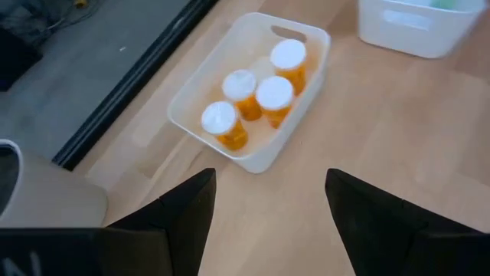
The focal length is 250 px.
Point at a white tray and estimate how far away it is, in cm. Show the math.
Pixel: (259, 30)
Edge pixels: (212, 146), (293, 22)
Size in the image = √((293 - 212)² + (146 - 22)²) = 148 px
True size ≈ 20.8 cm
Depth = focal length × true size / size in the image = 250 × 20.8 / 148 = 35.1 cm
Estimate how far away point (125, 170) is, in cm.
40.4
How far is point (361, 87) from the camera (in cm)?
35.5
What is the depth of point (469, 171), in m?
0.278
